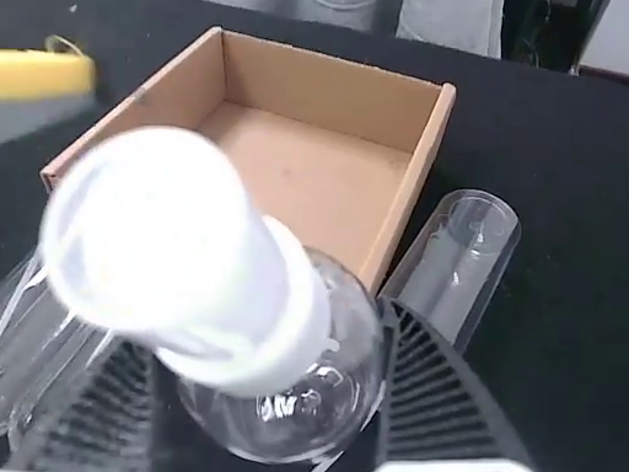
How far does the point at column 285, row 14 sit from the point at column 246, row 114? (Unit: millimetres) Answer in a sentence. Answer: I'd say 329 millimeters.
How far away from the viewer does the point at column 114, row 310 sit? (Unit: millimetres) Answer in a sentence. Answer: I'd estimate 65 millimeters.
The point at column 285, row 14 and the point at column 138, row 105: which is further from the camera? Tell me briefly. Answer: The point at column 285, row 14, by depth.
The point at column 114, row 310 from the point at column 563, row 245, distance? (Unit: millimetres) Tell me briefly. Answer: About 272 millimeters, straight-line.
